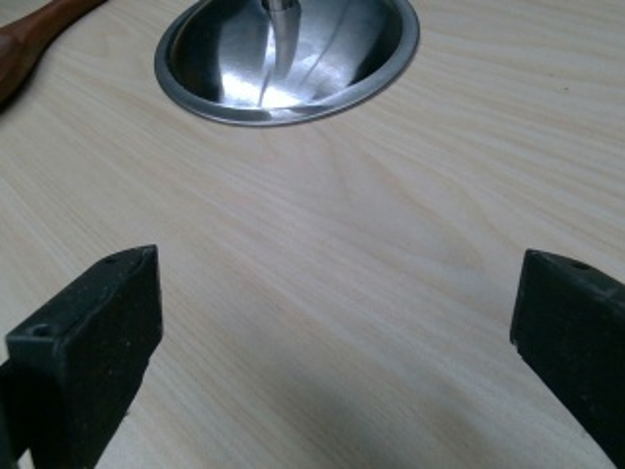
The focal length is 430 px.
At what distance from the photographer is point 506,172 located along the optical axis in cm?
17.3

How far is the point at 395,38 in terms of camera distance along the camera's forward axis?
0.22 m

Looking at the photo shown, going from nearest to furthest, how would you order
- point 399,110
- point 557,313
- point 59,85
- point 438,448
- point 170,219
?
1. point 557,313
2. point 438,448
3. point 170,219
4. point 399,110
5. point 59,85

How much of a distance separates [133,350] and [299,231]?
98 mm

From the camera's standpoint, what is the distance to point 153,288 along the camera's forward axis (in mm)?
77

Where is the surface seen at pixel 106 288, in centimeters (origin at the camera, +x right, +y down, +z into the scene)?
(-3.3, 0.9, 6.6)

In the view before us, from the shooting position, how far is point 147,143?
0.20 m

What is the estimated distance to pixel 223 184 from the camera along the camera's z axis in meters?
0.18

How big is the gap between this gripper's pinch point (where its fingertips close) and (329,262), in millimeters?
44

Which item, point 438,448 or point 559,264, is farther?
point 438,448

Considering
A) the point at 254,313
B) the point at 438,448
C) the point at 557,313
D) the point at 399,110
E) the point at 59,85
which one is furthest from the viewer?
the point at 59,85

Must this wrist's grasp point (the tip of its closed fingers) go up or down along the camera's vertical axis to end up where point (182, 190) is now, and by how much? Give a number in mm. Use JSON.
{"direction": "up", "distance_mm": 26}

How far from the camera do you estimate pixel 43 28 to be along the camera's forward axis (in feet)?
0.83

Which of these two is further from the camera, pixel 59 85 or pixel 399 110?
pixel 59 85

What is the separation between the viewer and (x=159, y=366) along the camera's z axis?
14.0 cm

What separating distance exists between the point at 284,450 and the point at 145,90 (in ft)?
0.63

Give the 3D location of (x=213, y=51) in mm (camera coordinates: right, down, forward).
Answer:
(-54, -100, 229)

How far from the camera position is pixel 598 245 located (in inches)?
5.94

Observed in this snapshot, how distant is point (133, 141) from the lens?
0.20m

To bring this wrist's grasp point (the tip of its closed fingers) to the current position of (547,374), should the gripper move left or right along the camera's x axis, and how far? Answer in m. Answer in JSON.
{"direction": "right", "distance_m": 0.042}

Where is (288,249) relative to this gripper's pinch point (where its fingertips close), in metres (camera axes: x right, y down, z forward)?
(-0.013, -0.001, 0.049)

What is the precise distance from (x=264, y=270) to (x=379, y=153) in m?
0.07

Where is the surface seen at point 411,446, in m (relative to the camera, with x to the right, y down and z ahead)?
(0.028, 0.060, 0.120)

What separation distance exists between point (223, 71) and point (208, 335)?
142mm

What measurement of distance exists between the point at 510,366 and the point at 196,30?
23.0 cm

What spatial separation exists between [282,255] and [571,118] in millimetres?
138
